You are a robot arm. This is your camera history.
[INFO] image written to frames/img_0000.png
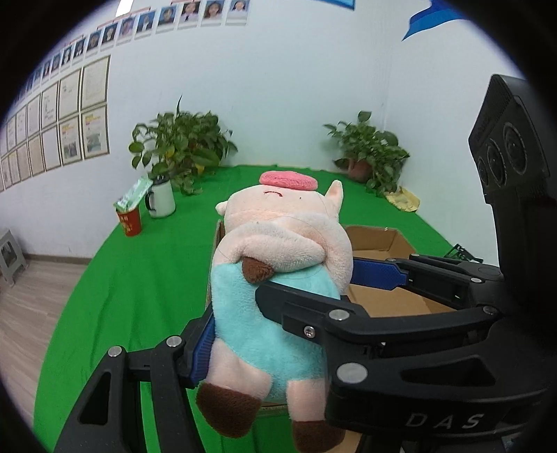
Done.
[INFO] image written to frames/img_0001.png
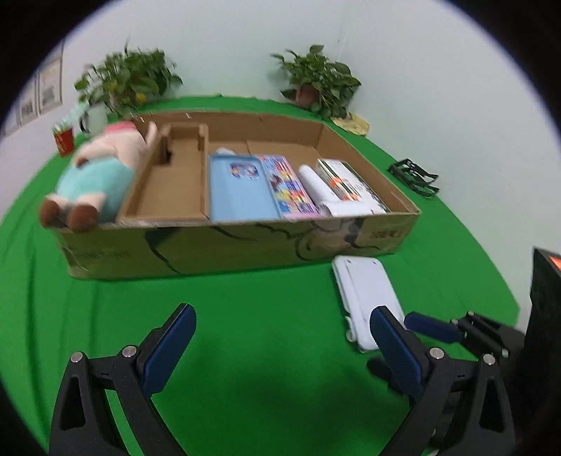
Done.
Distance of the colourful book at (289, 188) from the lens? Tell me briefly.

Around 26.7 cm.

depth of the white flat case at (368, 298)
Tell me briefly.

Around 19.3 cm.

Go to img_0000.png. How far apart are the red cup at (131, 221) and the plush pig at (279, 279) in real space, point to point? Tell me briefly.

Roughly 52.3 cm.

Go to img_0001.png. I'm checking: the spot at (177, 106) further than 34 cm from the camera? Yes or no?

Yes

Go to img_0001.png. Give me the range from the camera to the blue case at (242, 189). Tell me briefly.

I'd say 24.2 cm.

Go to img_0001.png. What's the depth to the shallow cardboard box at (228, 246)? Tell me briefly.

The camera is 17.6 cm from the shallow cardboard box at (228, 246).

